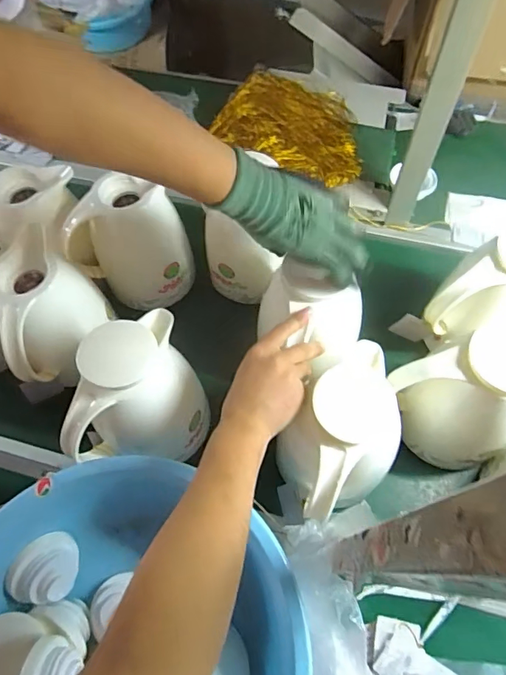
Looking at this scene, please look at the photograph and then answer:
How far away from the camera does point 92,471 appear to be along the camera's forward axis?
0.49 m

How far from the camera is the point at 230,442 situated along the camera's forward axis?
0.40 meters

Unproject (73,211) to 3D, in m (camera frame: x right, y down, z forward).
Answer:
(-0.251, -0.176, 0.627)

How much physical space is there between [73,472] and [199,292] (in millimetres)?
373

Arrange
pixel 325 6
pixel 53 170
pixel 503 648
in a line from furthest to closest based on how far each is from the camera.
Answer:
pixel 325 6 → pixel 53 170 → pixel 503 648

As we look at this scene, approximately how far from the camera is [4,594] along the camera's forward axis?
499 millimetres

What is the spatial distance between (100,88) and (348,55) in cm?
93.0

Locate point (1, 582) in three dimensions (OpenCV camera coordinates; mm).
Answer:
(-279, 272, 497)

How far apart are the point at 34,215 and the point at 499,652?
80.5 cm

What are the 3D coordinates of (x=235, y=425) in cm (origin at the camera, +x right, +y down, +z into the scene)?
(-1.6, 8.4, 42.6)

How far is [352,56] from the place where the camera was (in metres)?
1.02

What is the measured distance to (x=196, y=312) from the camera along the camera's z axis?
2.482ft

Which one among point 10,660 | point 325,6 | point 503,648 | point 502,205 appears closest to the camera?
point 10,660

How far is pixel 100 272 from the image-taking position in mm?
705

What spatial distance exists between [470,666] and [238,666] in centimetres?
26.9

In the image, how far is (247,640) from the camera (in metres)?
0.50

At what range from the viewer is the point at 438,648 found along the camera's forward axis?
520 mm

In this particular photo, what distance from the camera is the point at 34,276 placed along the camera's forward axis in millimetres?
575

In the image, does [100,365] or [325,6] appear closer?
[100,365]

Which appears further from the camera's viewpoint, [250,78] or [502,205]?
[250,78]

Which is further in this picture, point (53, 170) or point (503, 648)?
point (53, 170)

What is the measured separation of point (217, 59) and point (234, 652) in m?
1.95

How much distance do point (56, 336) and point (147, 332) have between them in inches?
6.93
